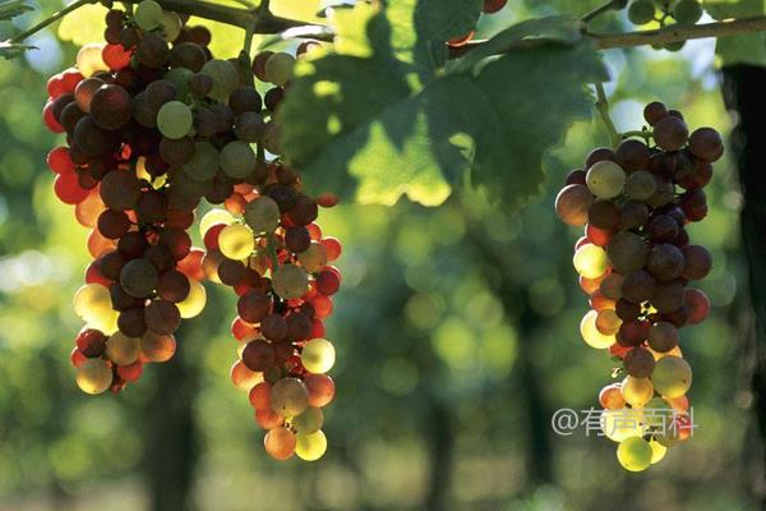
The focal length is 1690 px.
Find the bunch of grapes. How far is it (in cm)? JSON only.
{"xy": [642, 274], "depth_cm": 75.6}
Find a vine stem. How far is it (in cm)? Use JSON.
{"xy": [605, 114], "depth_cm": 79.2}
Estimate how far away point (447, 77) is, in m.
0.668
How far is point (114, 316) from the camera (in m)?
0.784
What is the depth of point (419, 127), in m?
0.672
